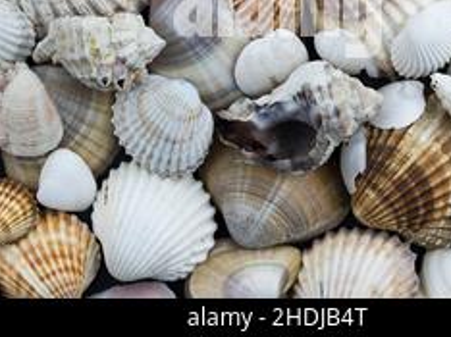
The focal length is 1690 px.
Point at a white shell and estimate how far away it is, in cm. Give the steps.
Pixel: (162, 222)
Edges: (95, 203), (211, 247)
Apparent span = sqrt((211 - 95)^2 + (247 - 203)^2) = 124 px
Real span: about 3.0 cm
Distance = focal length * real span / apparent span = 1690 * 3.0 / 124 = 40.9 cm
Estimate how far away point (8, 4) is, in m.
0.42
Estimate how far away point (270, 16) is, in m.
0.41
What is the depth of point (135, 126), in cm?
41.1
